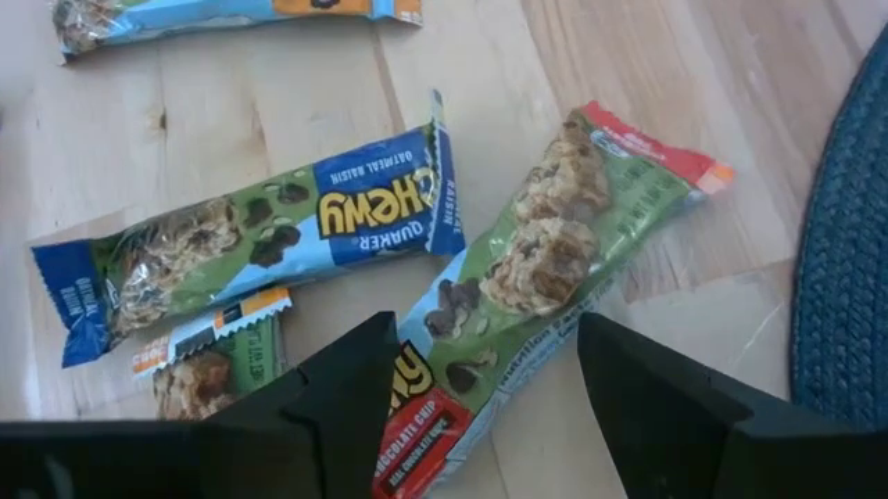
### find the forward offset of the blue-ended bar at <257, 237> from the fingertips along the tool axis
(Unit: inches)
around 0.7 in

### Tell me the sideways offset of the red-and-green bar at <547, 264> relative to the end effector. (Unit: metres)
0.013 m to the right

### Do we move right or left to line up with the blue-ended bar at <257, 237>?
left

